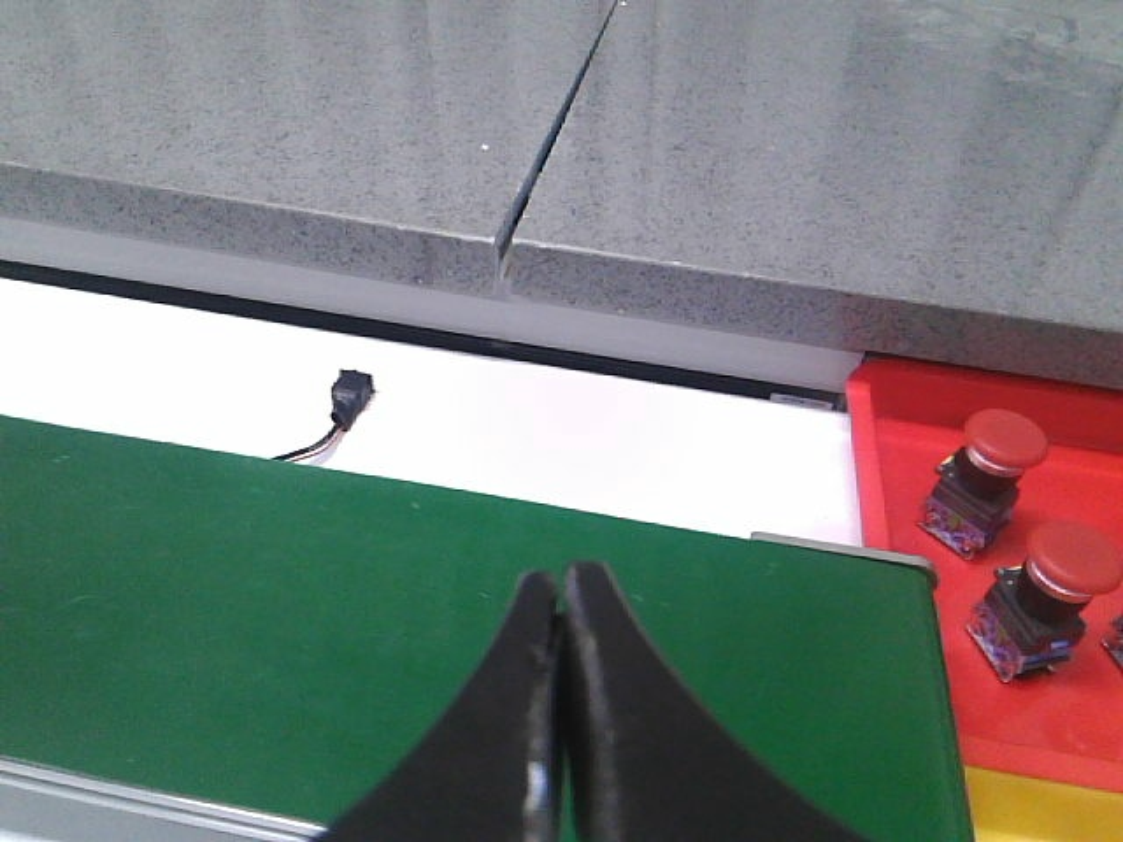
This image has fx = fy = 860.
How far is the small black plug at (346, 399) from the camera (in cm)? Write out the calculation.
Real size ≈ 3.5 cm
Opposite edges: (335, 421), (362, 372)
Size in the image = √((362 − 335)² + (421 − 372)²) = 56 px
Depth = focal length × real size ÷ size in the image = 860 × 3.5 ÷ 56 = 53.8 cm
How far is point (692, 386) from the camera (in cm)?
55.3
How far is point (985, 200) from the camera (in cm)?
55.5
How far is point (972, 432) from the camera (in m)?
0.422
